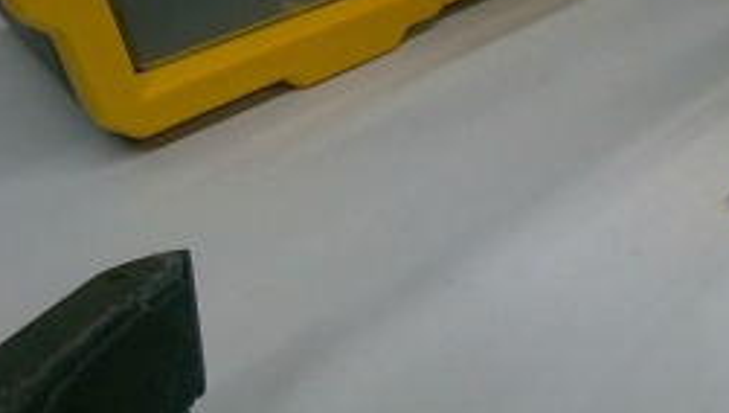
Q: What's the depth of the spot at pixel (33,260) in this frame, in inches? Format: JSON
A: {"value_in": 8.4}
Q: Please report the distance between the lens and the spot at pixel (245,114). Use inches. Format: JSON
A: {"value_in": 10.3}
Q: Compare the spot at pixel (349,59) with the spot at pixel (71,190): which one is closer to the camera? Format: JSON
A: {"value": "spot at pixel (71,190)"}
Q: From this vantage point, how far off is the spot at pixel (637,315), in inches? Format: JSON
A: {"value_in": 6.8}
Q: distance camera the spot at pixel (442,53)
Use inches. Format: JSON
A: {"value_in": 11.2}
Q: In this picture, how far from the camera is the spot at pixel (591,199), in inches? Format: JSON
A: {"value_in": 8.3}
